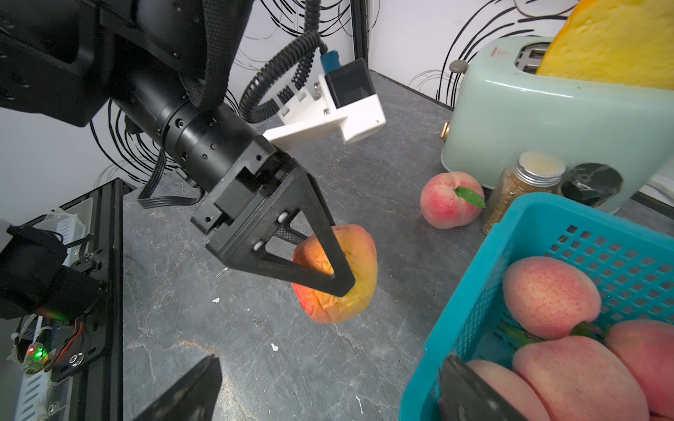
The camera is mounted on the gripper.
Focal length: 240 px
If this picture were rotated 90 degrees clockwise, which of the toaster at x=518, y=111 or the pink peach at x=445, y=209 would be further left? The pink peach
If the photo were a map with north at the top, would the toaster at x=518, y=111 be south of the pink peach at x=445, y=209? No
